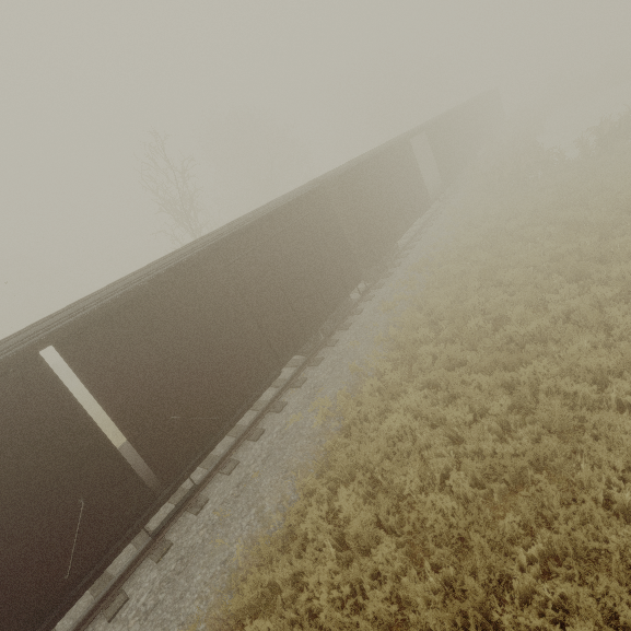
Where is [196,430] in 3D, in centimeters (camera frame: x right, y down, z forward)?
(-249, 238, 723)

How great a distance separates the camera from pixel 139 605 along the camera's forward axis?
20.4 feet

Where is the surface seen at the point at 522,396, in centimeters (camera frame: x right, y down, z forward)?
(402, 157, 703)

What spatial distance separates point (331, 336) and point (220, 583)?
25.3ft

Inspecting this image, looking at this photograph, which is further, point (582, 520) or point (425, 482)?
point (425, 482)

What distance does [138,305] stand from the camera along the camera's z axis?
6635 mm

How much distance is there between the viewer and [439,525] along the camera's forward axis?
5.36m

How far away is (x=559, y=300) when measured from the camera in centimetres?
942

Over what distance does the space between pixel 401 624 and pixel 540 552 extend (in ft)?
6.96

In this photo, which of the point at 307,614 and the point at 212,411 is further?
the point at 212,411

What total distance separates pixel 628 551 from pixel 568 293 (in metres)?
6.76

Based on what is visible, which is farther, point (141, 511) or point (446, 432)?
point (446, 432)

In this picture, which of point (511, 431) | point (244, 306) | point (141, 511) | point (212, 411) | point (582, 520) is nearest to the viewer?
point (582, 520)

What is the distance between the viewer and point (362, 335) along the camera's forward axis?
11.9 m

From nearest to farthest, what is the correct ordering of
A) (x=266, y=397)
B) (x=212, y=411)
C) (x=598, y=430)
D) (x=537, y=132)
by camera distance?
(x=598, y=430)
(x=212, y=411)
(x=266, y=397)
(x=537, y=132)

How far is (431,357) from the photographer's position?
30.8ft

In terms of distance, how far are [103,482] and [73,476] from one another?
0.49 metres

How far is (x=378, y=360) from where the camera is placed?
10.4m

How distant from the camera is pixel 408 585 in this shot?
15.8 ft

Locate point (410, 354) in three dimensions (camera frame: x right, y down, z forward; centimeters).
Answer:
(265, 109, 996)
